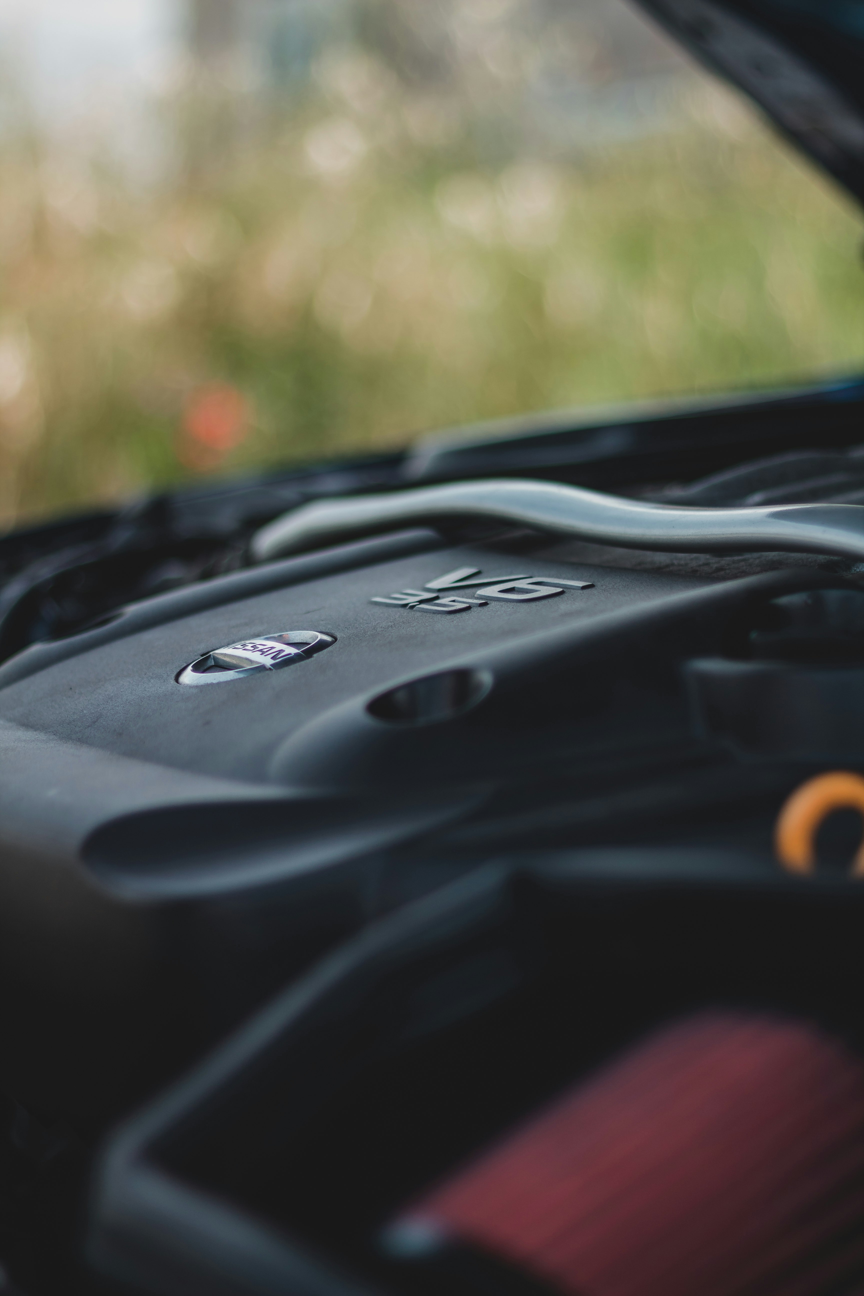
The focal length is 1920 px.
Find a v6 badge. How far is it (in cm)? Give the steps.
Location: (481, 591)
Edges: (372, 599), (592, 583)
Apparent span = sqrt((592 - 372)^2 + (599 - 583)^2) = 221 px
True span ≈ 10.5 cm
Depth = focal length * true span / apparent span = 1920 * 10.5 / 221 = 91.2 cm
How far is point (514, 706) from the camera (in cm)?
75.8
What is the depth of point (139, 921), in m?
0.713
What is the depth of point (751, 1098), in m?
0.671
